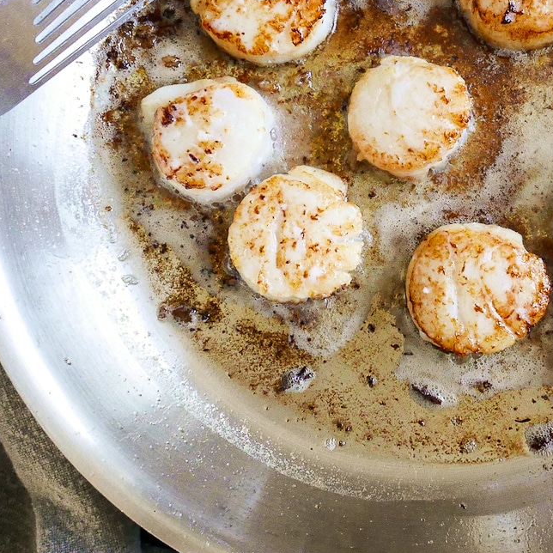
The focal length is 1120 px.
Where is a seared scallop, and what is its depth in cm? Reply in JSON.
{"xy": [476, 288], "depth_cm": 36.4}
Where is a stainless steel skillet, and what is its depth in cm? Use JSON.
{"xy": [506, 506], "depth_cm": 37.9}
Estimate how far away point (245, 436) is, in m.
0.386
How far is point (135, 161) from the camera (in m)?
0.383
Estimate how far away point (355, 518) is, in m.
0.379
